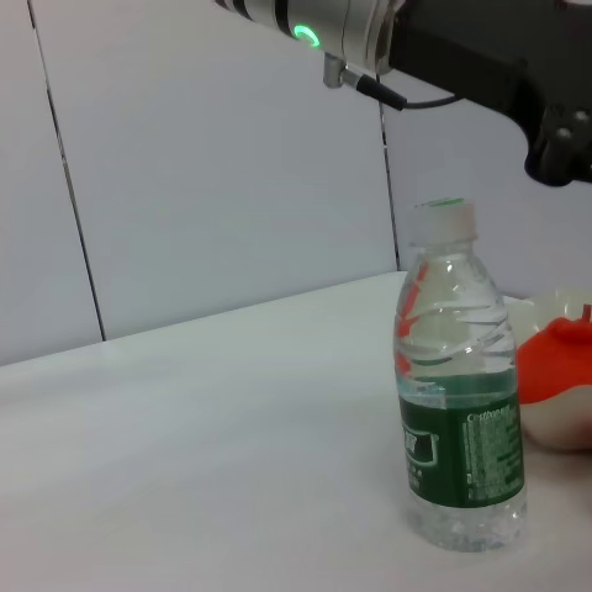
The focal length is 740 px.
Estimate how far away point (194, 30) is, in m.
0.865
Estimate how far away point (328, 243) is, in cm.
97.5
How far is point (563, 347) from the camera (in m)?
0.480
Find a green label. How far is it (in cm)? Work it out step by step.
Pixel: (464, 459)
Edges: (406, 454), (522, 447)
Size in the image = √((522 - 406)² + (454 - 447)²) = 116 px
True size ≈ 5.8 cm
Distance from the camera = focal length · true size / size in the image = 740 · 5.8 / 116 = 37.0 cm
